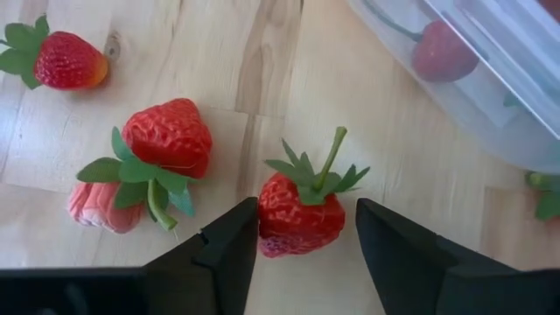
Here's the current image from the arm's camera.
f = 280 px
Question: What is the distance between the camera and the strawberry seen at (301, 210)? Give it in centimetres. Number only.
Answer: 9.6

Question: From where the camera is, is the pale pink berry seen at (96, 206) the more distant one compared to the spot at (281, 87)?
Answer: No

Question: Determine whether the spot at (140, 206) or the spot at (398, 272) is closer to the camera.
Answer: spot at (398, 272)

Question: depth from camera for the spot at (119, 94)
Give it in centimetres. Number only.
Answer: 12.8

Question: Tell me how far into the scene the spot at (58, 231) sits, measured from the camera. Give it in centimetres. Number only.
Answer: 12.2

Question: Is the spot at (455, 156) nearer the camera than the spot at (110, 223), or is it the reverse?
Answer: spot at (110, 223)

